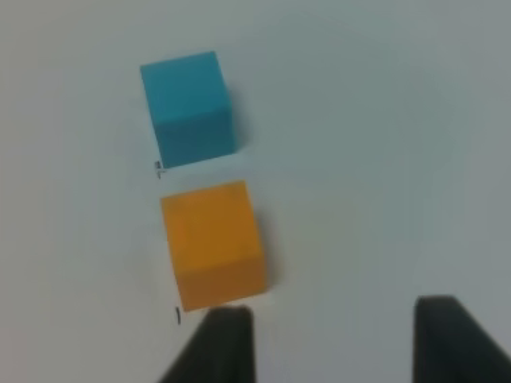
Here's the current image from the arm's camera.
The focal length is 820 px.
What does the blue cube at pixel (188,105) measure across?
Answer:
0.041 m.
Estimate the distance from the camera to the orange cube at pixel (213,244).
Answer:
0.368 m.
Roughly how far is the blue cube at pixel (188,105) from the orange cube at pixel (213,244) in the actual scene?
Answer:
0.083 m.
